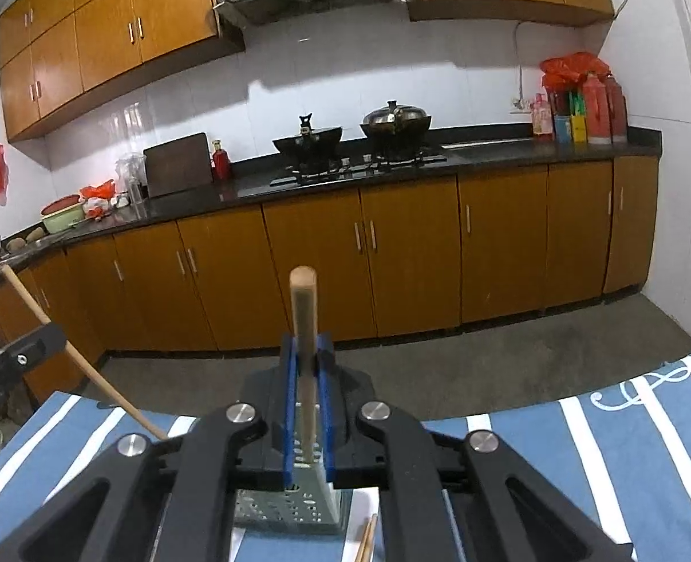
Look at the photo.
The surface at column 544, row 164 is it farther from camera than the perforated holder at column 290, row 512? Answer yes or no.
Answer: Yes.
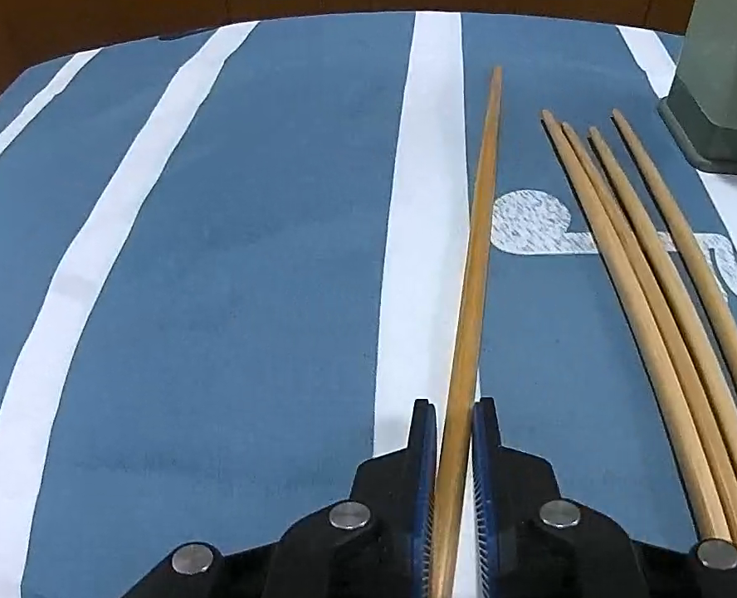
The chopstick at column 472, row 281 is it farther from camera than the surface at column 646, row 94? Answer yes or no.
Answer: No.
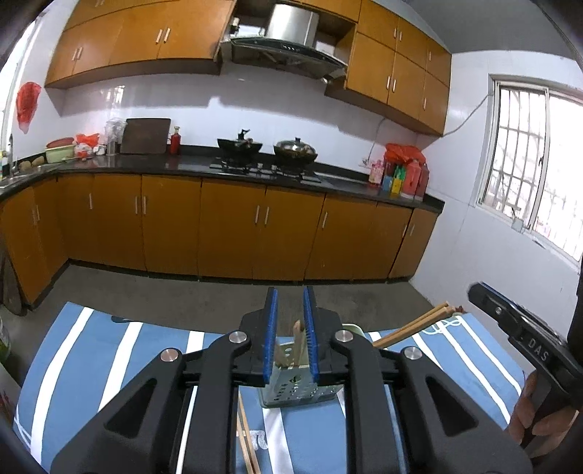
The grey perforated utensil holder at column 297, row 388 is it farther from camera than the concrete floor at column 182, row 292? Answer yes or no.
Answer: No.
